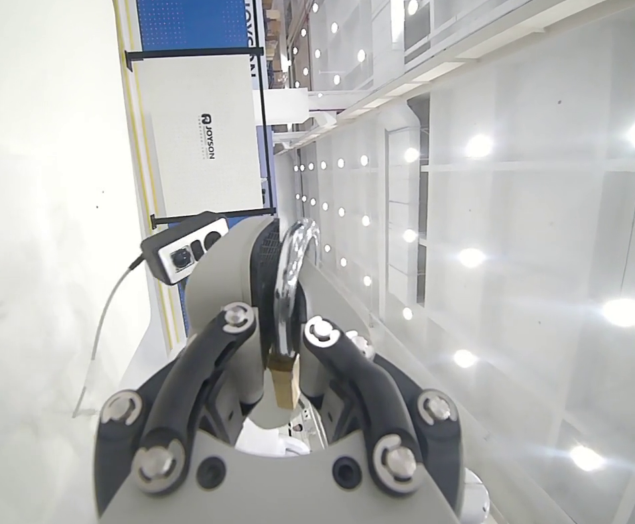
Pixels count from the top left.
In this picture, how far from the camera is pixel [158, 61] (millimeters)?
That's 2461mm.

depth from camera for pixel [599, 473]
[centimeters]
It's 554.7cm away.

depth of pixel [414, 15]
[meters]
Depth: 7.180m.

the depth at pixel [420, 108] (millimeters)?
I'd estimate 8184mm.

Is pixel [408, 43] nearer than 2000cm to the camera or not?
Yes.

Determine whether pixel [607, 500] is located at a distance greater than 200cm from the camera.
Yes.

